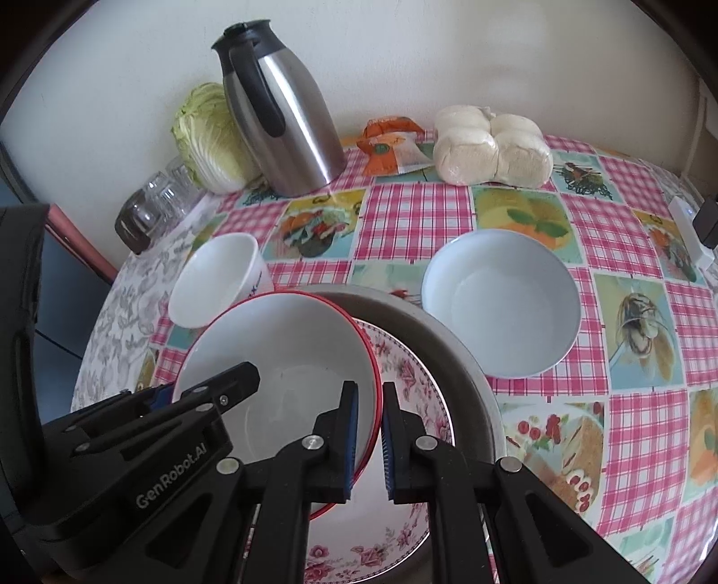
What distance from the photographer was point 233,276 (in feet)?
1.012

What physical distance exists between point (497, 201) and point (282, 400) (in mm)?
295

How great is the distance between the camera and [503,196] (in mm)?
273

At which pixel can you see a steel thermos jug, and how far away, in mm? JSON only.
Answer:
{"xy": [278, 112], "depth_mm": 226}

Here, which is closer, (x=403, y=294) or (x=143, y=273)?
(x=403, y=294)

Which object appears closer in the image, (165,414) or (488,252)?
(165,414)

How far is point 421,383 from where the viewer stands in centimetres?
15.8

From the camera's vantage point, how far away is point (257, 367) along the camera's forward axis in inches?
6.35

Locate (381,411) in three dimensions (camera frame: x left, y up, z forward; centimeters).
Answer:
(-0.6, -3.6, 10.0)

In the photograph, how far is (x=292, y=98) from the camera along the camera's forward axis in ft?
0.826

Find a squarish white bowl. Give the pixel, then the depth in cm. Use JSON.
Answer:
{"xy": [215, 282], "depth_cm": 29.5}

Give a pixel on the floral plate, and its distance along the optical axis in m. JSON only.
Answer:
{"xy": [413, 386], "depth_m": 0.164}

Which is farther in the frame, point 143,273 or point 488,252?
point 143,273

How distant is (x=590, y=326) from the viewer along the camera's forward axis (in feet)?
0.605

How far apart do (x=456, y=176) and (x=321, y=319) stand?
0.255 meters

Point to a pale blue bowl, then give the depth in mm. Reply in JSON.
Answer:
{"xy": [501, 301], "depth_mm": 193}

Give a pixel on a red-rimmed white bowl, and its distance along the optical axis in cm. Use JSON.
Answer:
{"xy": [287, 351], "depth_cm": 16.2}

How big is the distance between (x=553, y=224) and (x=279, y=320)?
288 millimetres

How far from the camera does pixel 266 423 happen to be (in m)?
0.158

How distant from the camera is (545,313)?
0.167 meters

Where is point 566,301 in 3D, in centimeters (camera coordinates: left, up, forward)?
(-14.0, 1.1, 15.3)

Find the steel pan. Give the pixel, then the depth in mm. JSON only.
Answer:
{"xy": [440, 332], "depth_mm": 160}

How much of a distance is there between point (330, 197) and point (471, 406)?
0.314m
